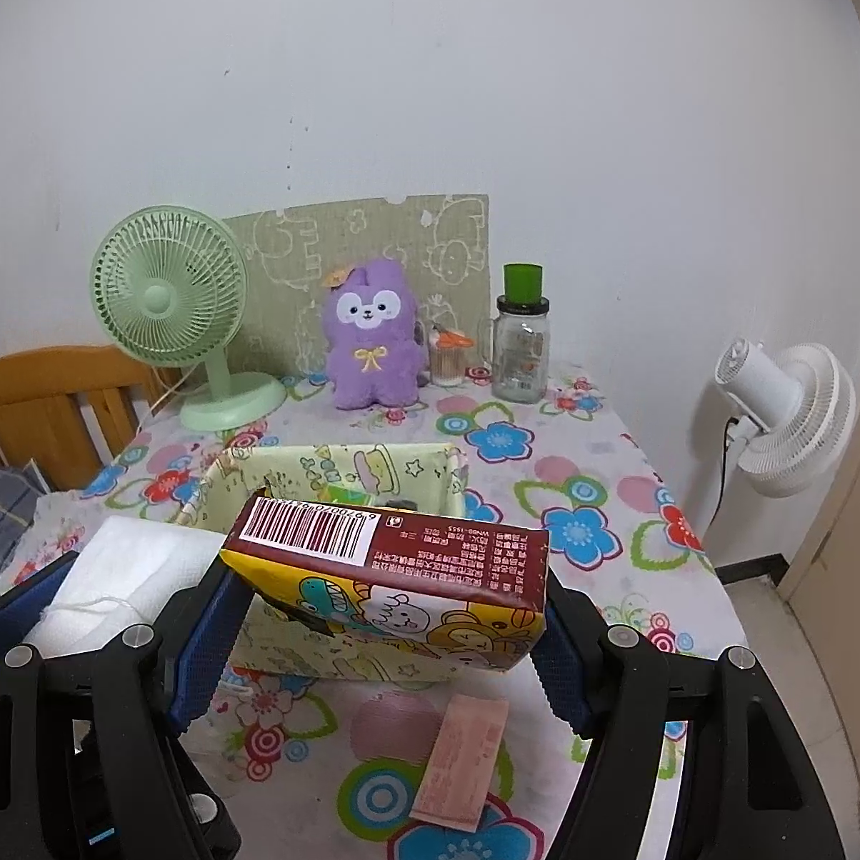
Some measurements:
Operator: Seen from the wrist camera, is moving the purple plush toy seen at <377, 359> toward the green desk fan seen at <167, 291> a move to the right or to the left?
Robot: left
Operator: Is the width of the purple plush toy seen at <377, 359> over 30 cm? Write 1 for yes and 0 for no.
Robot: 0
